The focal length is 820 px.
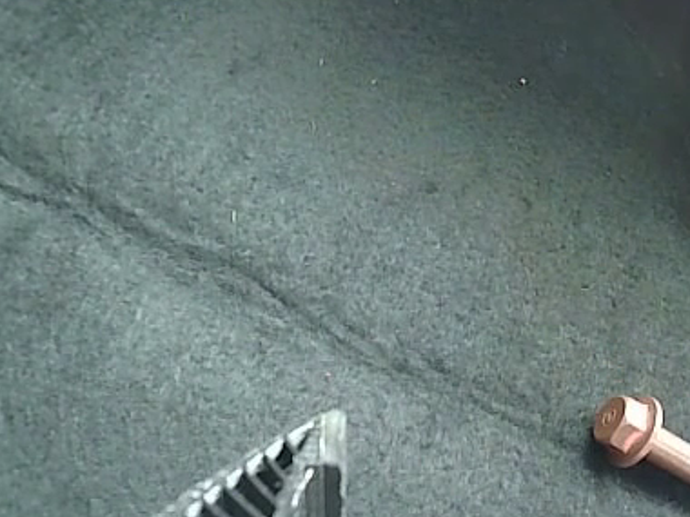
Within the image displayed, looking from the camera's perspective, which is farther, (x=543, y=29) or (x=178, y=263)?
(x=543, y=29)

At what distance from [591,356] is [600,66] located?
0.139 metres

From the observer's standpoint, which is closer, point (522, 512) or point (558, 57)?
point (522, 512)

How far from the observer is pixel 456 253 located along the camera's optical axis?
26.6 cm

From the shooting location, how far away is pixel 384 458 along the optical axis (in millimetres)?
224

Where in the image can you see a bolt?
[649,439]

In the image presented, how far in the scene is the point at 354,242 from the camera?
10.01 inches

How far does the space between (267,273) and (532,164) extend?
11.4 centimetres

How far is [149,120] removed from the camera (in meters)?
0.250

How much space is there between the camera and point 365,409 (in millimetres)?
229

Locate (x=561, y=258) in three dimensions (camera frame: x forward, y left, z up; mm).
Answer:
(278, -74, 0)

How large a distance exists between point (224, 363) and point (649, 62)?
24.1cm

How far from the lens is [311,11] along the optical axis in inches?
11.60

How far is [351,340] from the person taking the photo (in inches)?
9.34

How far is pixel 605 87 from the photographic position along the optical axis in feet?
1.102

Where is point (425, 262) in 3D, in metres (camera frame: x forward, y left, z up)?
(0.260, -0.026, -0.001)

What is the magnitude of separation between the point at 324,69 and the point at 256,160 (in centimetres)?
4.8
